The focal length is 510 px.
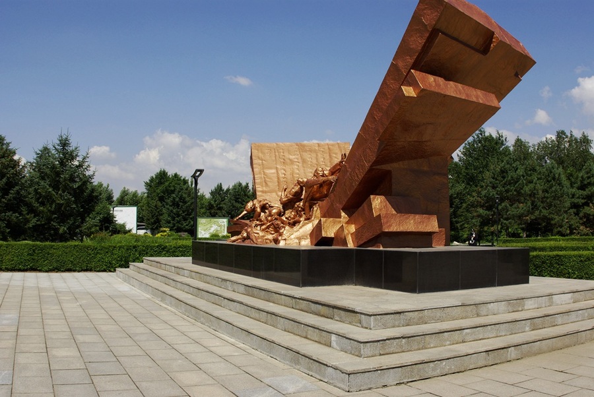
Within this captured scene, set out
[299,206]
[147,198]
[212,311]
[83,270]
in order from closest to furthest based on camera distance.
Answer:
1. [212,311]
2. [299,206]
3. [83,270]
4. [147,198]

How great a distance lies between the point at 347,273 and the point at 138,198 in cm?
6123

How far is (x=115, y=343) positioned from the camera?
6.25 m

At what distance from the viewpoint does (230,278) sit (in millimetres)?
8953

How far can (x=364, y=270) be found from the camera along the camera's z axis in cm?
785

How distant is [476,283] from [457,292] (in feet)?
2.11

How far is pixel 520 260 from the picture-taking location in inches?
325

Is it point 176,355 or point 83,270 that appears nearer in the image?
point 176,355

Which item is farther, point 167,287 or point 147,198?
point 147,198

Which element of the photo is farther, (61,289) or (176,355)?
(61,289)

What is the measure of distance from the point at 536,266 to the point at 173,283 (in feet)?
27.9

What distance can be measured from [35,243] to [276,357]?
13.8 meters

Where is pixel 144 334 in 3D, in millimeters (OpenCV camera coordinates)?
(-2060, 1837, 6863)

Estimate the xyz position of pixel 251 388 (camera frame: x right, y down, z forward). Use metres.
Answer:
(-0.41, 1.68, 4.50)

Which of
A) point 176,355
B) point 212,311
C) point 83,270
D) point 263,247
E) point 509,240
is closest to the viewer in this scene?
point 176,355

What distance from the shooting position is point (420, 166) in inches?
333

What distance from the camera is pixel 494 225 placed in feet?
101

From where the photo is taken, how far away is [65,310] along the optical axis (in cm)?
876

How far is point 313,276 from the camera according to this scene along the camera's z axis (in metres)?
7.70

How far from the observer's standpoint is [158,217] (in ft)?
172

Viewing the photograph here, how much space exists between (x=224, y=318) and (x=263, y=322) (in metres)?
0.64

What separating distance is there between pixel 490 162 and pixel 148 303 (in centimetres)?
3963

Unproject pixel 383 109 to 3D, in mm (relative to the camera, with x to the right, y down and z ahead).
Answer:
(1291, -1331, 7598)
